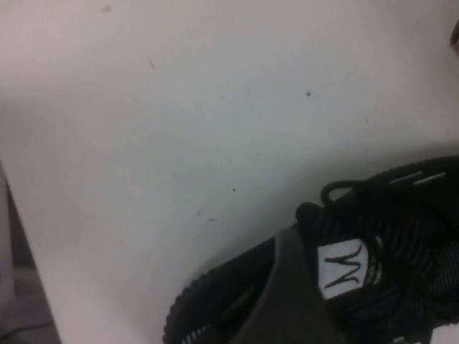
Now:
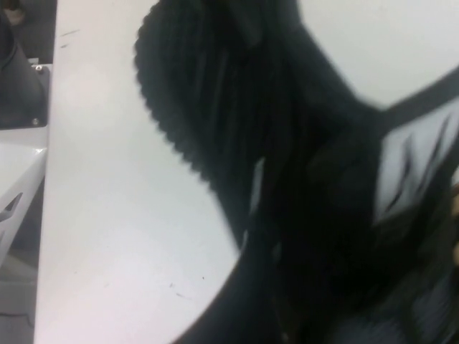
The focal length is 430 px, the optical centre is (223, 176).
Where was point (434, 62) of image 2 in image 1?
out of view
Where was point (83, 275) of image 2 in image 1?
[84, 246]
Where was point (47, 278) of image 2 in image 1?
[43, 267]
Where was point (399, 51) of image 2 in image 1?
out of view
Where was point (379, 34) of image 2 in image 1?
out of view
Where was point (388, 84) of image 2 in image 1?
out of view
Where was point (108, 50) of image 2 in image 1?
out of view
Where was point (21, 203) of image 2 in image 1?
out of view
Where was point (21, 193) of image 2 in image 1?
out of view
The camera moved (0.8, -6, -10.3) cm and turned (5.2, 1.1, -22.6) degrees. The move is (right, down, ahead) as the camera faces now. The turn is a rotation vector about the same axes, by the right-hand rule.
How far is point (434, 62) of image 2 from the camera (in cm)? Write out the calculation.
Same point in image 1: out of view, so can't triangulate
Depth by eye ≈ 53.7 cm
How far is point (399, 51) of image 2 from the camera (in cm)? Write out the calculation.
Same point in image 1: out of view, so can't triangulate
Depth by eye ≈ 54.5 cm
